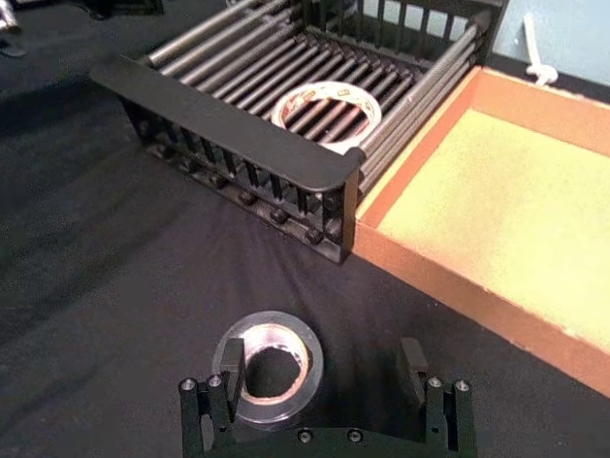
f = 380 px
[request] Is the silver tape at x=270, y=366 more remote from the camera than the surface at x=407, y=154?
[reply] no
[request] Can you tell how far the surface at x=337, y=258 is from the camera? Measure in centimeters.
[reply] approximately 26.2 cm
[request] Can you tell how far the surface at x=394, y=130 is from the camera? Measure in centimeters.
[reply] approximately 25.0 cm
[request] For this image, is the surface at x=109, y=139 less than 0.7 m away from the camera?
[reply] yes
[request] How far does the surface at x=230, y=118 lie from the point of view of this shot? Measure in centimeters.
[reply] approximately 22.8 cm
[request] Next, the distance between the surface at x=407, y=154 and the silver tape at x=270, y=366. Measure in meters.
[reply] approximately 0.170 m
